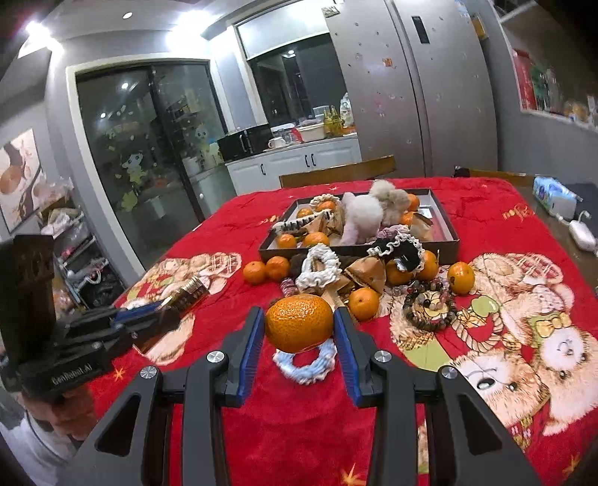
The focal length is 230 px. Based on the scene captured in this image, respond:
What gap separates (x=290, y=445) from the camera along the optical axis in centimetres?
14.8

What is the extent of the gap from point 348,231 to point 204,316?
0.257 metres

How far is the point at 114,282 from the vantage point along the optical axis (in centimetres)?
123.1

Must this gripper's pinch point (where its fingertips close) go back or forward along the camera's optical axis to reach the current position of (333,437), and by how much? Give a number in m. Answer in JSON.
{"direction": "forward", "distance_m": 0.019}

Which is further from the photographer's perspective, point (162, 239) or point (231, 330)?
point (162, 239)

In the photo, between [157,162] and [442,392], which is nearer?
[442,392]

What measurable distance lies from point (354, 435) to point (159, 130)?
2191 millimetres

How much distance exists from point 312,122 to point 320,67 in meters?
0.628

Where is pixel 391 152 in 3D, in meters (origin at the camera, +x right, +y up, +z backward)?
(0.554, 0.604, -1.194)

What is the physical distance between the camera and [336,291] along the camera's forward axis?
0.267 metres

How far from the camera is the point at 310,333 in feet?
0.358

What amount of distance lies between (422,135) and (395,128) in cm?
16.9

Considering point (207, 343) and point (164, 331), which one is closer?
point (164, 331)

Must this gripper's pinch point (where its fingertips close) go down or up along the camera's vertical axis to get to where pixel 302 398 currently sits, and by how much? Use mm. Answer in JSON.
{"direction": "down", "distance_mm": 101}

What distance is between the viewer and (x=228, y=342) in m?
0.091

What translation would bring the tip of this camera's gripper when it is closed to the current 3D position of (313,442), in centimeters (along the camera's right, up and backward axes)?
(1.2, -12.4, -1.8)

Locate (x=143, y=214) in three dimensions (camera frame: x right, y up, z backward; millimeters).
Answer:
(-1196, 304, -1471)

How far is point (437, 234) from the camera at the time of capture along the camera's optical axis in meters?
0.335

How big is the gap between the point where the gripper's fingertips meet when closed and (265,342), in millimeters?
153

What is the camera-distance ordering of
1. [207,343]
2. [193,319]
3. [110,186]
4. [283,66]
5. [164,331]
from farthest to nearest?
[283,66] → [110,186] → [193,319] → [207,343] → [164,331]

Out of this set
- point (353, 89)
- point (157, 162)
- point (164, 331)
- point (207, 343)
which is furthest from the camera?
point (157, 162)

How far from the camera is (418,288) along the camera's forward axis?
258 mm

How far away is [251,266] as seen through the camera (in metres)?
0.364

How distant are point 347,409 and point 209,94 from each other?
2.792 m

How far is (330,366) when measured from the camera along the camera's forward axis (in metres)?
0.204

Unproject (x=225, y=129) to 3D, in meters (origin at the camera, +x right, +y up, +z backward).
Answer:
(-0.807, 1.390, -2.215)

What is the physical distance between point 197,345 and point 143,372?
24.5 centimetres
